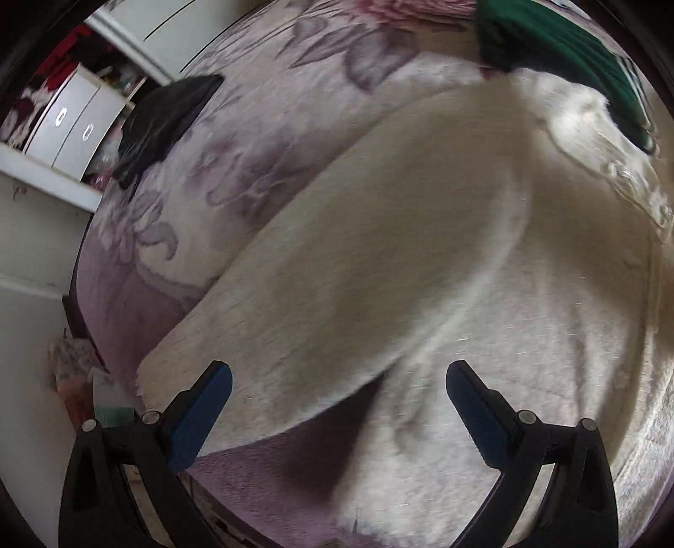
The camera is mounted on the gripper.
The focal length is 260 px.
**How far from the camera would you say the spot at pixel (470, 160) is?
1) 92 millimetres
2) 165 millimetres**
2

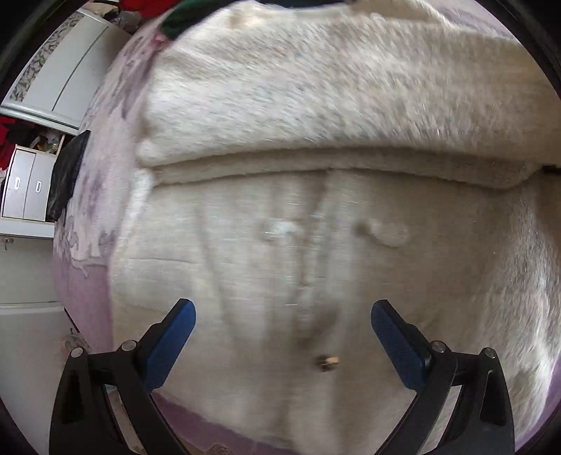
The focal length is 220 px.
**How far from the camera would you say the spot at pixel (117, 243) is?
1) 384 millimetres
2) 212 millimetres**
2

